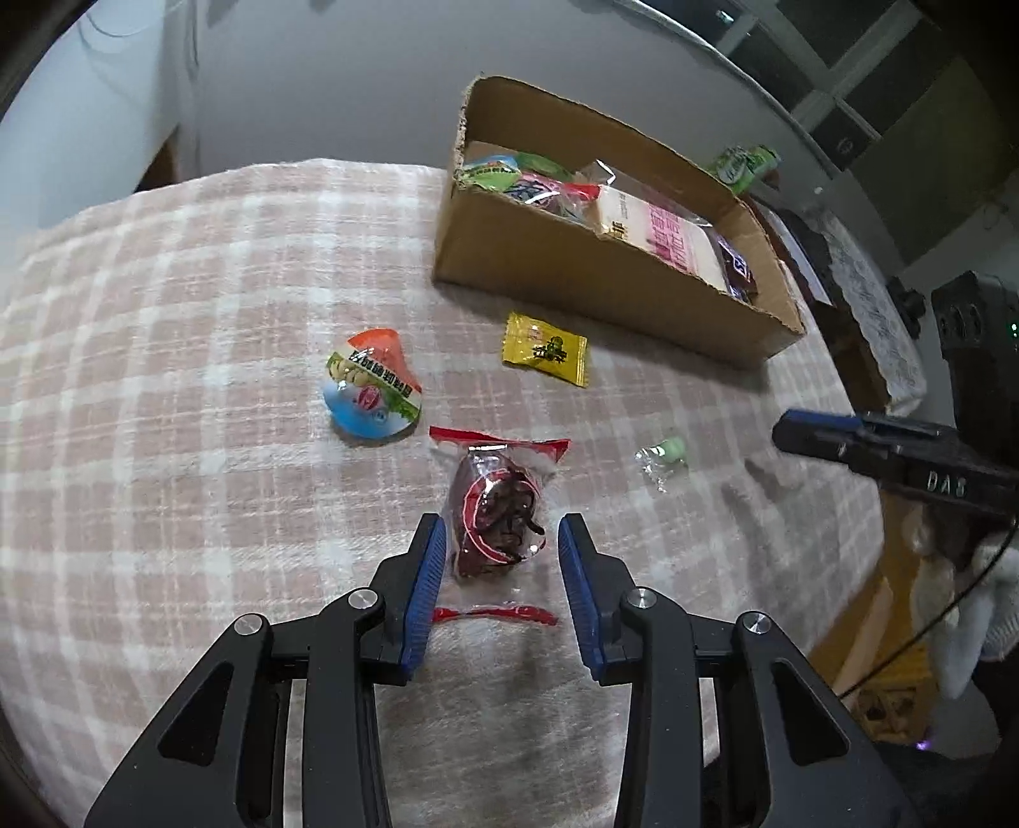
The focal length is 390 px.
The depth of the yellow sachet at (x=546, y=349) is 18.9 centimetres.
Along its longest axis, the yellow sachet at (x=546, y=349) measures 4.6 centimetres.
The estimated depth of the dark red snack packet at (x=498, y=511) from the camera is 12.9 centimetres.
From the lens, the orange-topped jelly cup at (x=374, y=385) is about 14.3 centimetres away.
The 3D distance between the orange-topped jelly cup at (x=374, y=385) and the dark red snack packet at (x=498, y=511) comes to 6.6 centimetres.
